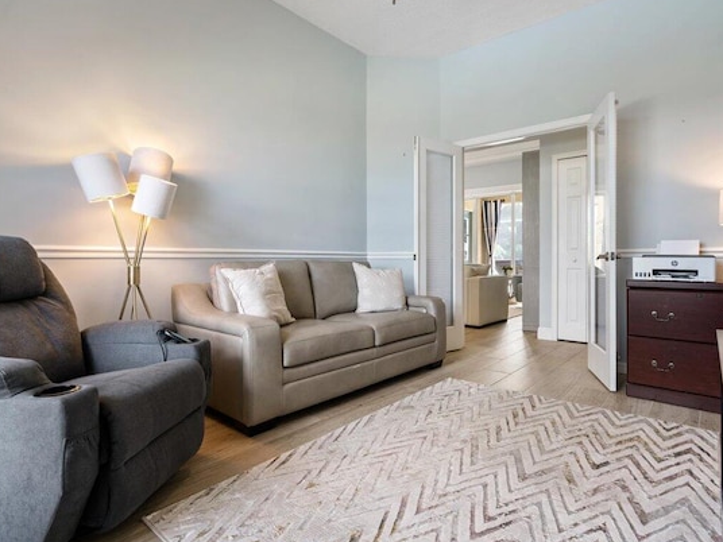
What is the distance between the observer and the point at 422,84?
14.2 ft

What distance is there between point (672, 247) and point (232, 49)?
3597 millimetres

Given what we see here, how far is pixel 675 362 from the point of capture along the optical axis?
8.31 feet

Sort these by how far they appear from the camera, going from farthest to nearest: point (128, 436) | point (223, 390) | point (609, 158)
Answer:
point (609, 158) → point (223, 390) → point (128, 436)

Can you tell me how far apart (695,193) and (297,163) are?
10.3 ft

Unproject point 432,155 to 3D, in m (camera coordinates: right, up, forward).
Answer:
(0.70, 1.13, 3.98)

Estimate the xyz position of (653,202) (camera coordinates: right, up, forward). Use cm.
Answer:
(227, 53, 311)

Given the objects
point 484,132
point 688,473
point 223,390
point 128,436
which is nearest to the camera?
point 128,436

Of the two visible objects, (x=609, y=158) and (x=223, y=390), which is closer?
(x=223, y=390)

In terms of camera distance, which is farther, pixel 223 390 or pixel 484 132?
pixel 484 132

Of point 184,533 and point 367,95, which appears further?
point 367,95

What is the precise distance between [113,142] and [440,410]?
8.47 feet

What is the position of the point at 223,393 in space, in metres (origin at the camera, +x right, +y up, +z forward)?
(-0.76, -0.68, 2.28)

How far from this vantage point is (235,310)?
2625mm

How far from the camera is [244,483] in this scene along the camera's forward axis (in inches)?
66.5

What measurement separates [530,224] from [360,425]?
4164mm

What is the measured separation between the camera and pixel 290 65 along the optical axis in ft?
11.8

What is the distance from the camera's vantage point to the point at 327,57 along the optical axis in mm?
3923

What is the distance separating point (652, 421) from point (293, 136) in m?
3.31

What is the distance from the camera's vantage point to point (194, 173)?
9.68 ft

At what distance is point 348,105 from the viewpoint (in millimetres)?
4146

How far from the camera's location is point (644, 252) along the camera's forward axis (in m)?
3.15

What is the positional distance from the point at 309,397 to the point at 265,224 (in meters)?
1.60
